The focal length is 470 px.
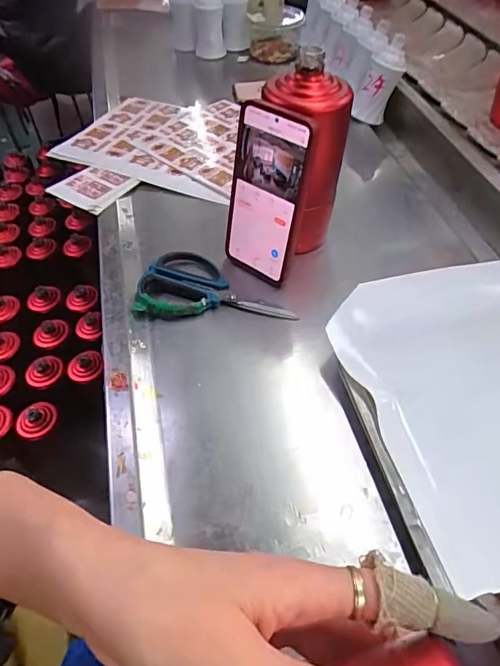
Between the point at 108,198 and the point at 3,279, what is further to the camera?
the point at 3,279

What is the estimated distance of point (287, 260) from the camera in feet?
1.598

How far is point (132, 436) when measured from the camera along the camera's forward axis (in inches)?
15.31

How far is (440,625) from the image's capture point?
20.0 centimetres

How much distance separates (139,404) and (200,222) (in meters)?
0.311

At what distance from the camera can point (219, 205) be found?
617 mm

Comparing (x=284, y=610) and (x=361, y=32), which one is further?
(x=361, y=32)

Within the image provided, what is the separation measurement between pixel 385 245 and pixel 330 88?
20.6cm

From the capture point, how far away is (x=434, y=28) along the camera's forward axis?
96.0 cm

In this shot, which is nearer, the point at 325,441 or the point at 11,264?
the point at 325,441

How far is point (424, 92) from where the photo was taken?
766 mm

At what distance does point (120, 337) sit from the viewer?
1.499 feet

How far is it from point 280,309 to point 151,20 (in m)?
0.983

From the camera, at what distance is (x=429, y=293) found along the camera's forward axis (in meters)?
0.452

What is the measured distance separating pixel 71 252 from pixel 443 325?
39.84 inches

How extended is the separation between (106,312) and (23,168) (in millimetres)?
1190

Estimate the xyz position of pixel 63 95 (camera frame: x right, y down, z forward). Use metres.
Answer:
(-0.595, -0.756, 1.504)

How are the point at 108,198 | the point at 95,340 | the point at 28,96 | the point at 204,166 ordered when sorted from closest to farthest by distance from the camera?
the point at 108,198, the point at 204,166, the point at 95,340, the point at 28,96

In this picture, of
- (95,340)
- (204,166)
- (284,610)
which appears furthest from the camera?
(95,340)

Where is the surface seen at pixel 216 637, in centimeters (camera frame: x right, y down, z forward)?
(-1.2, 11.1, 17.3)

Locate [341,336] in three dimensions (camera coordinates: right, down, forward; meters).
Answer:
(0.083, 0.003, 0.427)

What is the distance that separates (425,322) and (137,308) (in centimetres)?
28.1

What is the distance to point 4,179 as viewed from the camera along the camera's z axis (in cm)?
140.3
